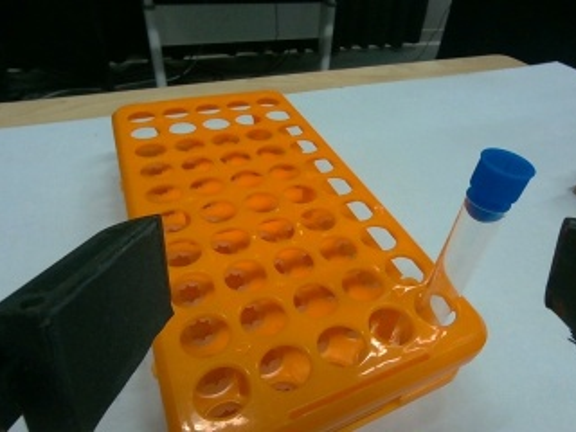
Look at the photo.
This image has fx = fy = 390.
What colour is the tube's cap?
The tube's cap is blue.
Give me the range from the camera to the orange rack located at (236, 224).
About 194 mm.
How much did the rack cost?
Can't tell from the photo
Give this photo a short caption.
Capped tube in a rack corner
